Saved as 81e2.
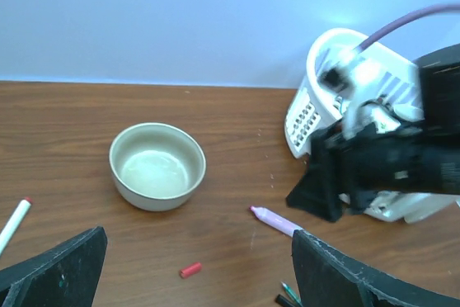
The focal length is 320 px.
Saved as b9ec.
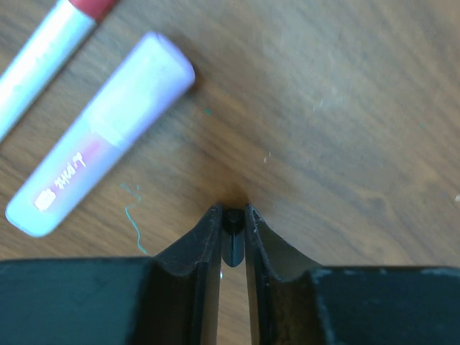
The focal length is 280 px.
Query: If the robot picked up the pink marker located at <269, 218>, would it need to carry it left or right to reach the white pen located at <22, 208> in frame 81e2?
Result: left
